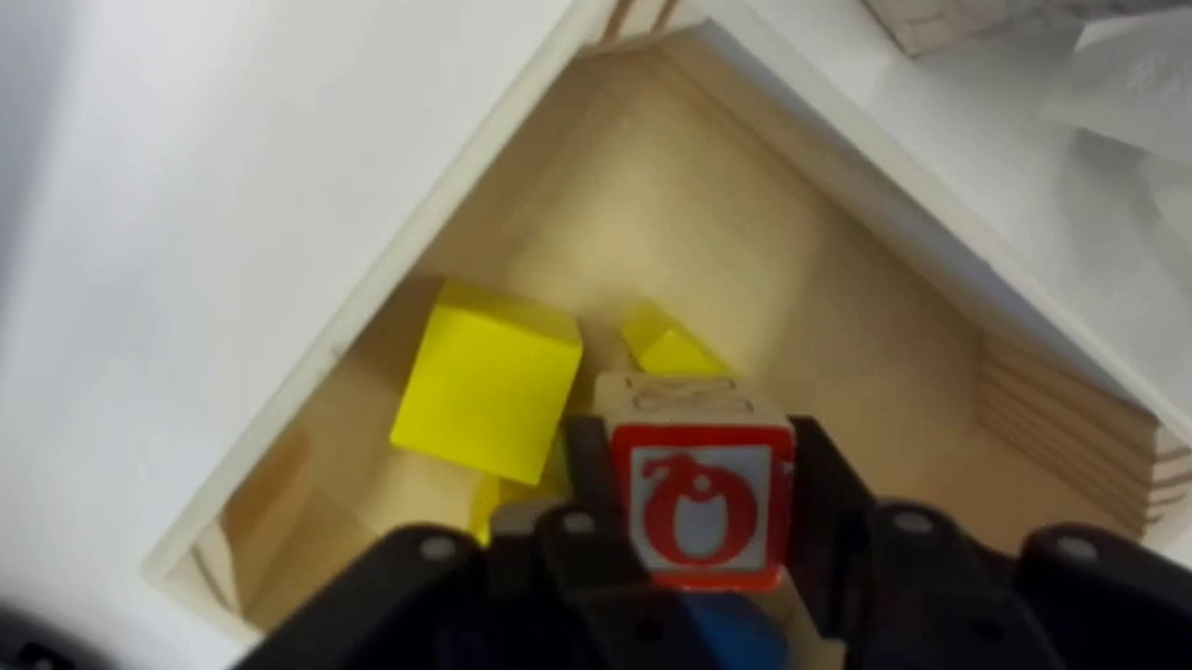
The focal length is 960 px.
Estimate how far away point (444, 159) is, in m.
0.197
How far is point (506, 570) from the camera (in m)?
0.124
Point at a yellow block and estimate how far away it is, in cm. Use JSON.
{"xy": [668, 353], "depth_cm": 18.8}
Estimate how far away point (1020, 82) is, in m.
0.195
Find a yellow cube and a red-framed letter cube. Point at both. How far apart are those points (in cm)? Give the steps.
Yellow cube: at (500, 351), depth ≈ 15.9 cm
Red-framed letter cube: at (697, 432), depth ≈ 14.6 cm
Difference in the image plane ≈ 3.3 cm
Depth difference = 15.9 − 14.6 = 1.3 cm
Total distance = √(difference in the image plane² + depth difference²) = √(3.3² + 1.3²) = 3.5 cm
